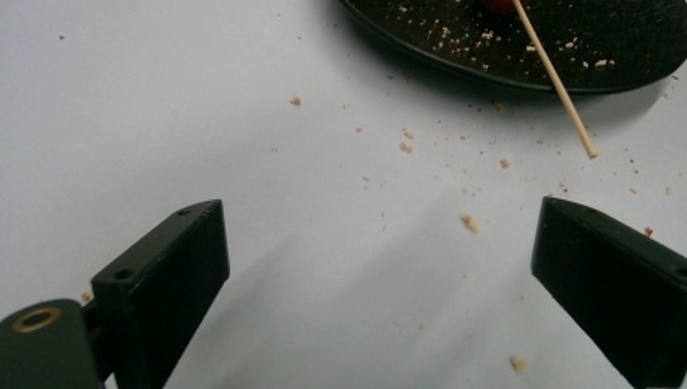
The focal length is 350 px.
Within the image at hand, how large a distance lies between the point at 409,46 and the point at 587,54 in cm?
10.0

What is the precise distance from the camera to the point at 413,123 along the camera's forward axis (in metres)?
0.16

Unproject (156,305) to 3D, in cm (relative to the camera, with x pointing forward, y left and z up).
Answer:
(6.3, 3.4, -2.0)

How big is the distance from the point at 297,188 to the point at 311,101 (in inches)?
1.91

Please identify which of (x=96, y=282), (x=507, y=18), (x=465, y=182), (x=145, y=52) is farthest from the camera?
(x=507, y=18)

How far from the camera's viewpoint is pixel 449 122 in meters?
0.16

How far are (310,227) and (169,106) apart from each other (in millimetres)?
87

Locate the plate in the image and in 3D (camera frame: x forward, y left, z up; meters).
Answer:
(486, 55), at (0.171, -0.070, 0.068)

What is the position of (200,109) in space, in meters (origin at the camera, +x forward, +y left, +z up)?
(0.155, 0.064, 0.038)

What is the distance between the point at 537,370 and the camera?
11.0 cm

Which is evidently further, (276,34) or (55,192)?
(276,34)

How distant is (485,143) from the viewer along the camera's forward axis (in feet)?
0.52

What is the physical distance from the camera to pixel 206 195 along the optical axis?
0.437ft

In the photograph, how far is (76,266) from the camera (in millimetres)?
115

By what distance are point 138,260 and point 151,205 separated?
74mm

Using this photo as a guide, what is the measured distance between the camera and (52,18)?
179mm

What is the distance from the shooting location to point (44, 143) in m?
0.14

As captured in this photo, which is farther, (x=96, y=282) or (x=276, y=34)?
(x=276, y=34)
